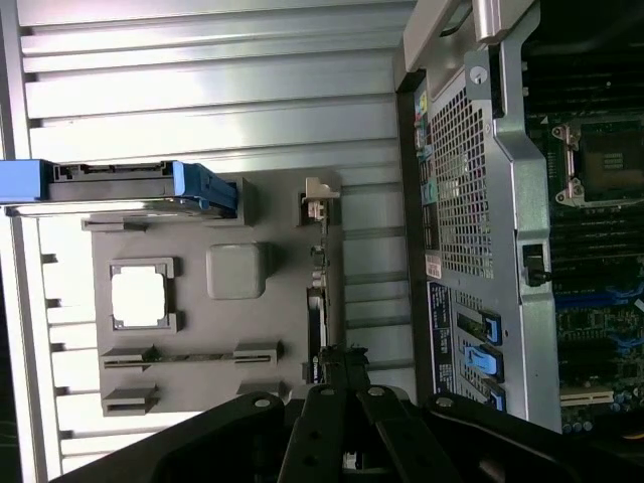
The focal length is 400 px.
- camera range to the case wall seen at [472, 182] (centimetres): 23
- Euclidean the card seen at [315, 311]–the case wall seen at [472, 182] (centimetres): 13
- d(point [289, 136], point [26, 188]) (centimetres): 21
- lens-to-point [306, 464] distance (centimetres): 7
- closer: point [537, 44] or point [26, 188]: point [26, 188]
